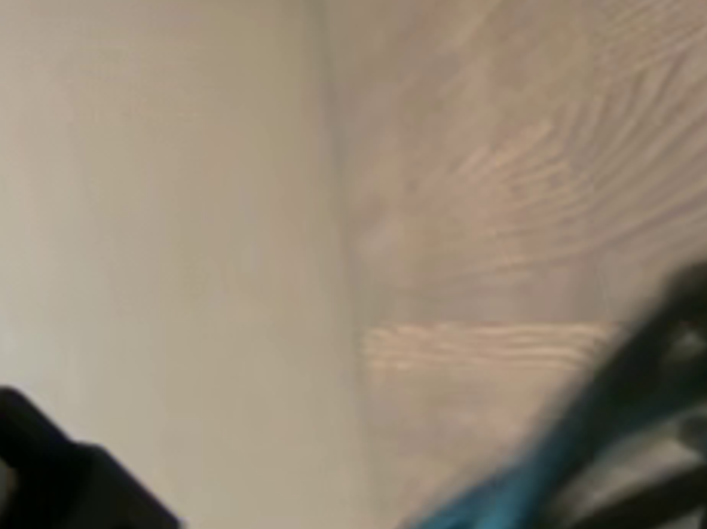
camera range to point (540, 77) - 58.1 cm
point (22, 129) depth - 95.3 cm
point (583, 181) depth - 54.4 cm
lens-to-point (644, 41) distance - 47.3 cm
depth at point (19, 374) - 93.9 cm
